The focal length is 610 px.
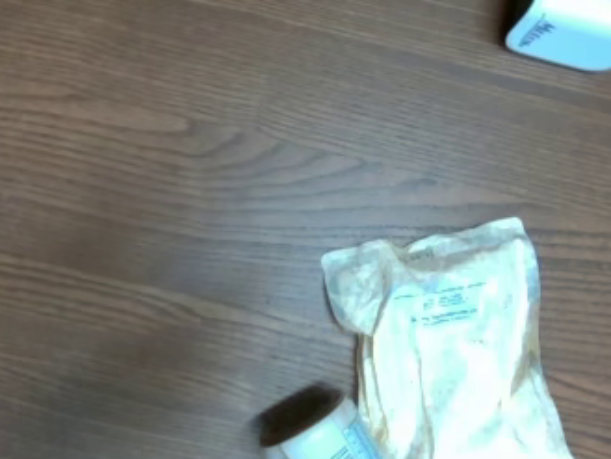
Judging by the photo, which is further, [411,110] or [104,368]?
[411,110]

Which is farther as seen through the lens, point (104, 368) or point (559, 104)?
point (559, 104)

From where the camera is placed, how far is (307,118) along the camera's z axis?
44.6 cm

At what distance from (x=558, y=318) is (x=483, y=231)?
0.088 m

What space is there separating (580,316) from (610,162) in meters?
0.121

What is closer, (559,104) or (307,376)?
(307,376)

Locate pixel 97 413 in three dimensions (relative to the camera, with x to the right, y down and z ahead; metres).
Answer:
(-0.143, 0.127, 0.406)

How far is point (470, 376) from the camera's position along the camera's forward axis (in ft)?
1.371

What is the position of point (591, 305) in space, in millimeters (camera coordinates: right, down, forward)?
(214, 57, 467)

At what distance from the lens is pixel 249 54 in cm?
44.3

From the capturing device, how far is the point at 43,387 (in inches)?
15.83

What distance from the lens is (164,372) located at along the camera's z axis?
16.34 inches

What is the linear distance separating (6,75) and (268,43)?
0.190m

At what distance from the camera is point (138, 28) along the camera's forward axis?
433 millimetres

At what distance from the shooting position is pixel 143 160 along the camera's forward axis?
1.394ft

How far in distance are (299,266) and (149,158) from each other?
133mm

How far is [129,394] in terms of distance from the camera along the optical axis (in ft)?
1.346

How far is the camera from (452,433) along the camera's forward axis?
41.7cm

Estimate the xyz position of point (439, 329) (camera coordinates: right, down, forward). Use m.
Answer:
(0.089, 0.068, 0.415)

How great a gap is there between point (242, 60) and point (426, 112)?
5.63 inches

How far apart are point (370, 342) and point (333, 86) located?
0.189 m
